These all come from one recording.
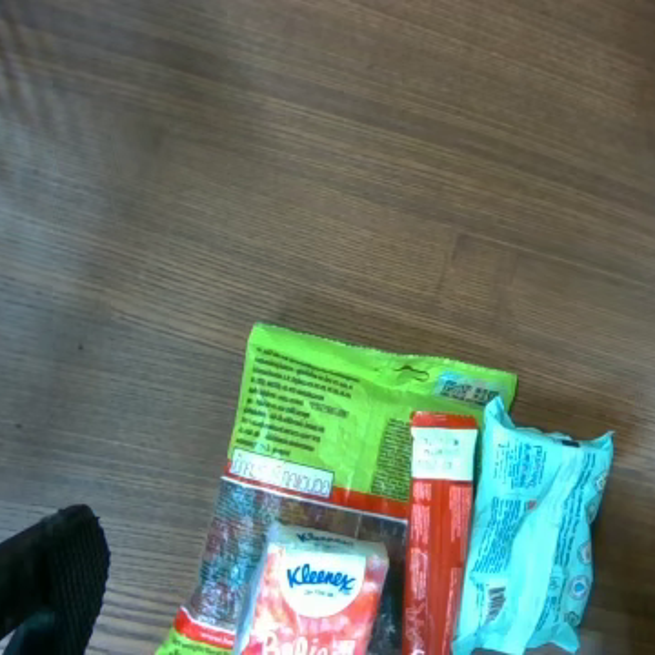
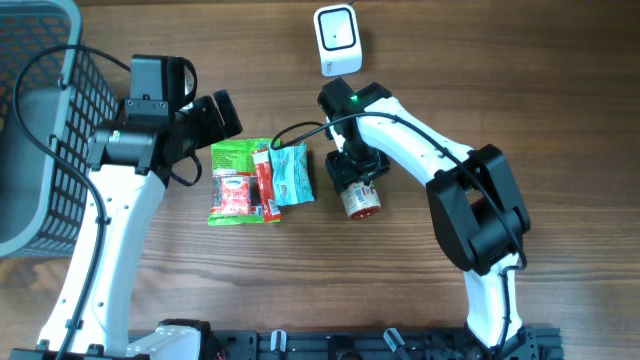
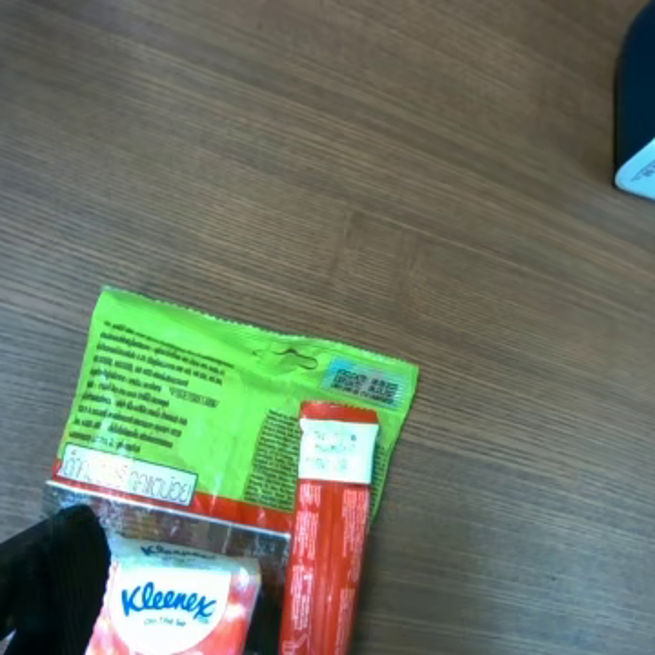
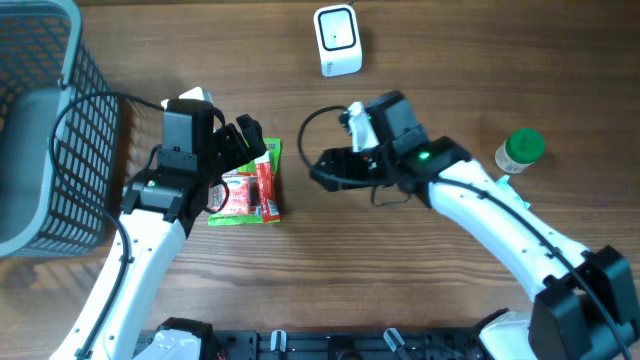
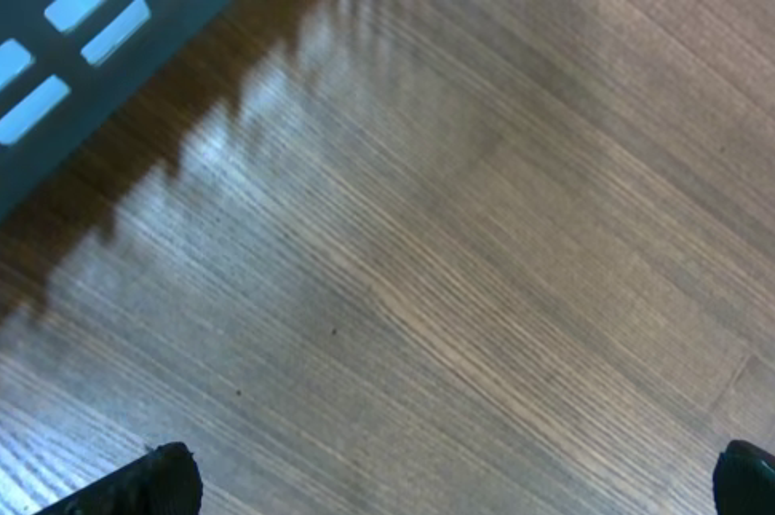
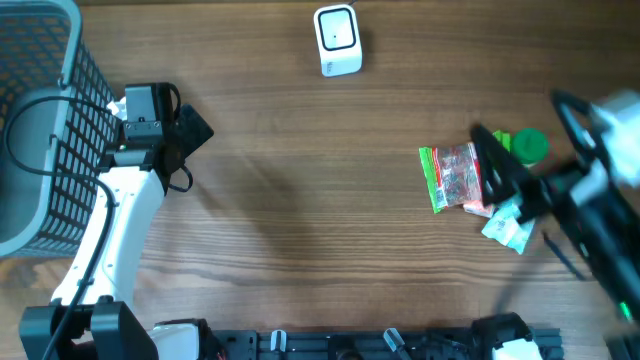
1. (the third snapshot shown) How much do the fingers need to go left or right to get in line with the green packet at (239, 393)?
It's 0.067 meters to the left.
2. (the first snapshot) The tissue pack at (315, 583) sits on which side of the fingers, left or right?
Left!
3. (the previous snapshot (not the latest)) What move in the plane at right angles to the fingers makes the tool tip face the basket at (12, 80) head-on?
Shift it 0.125 meters to the left and 0.061 meters up.
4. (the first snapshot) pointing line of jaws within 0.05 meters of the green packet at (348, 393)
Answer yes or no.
No.
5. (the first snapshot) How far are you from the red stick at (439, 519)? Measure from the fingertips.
Something like 0.195 meters.
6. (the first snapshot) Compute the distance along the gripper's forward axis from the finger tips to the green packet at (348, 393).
0.174 meters more.
